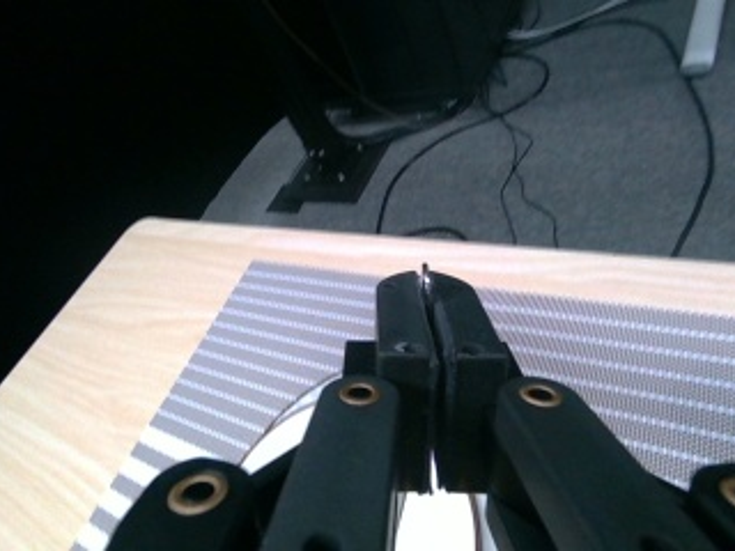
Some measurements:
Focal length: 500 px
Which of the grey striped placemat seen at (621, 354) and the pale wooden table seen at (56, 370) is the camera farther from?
pale wooden table
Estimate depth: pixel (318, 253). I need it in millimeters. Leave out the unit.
396
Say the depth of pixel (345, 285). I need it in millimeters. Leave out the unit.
363
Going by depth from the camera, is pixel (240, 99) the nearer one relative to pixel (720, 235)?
Nope.
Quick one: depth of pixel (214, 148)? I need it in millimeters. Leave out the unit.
1311
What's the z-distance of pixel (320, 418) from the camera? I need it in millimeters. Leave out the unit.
66
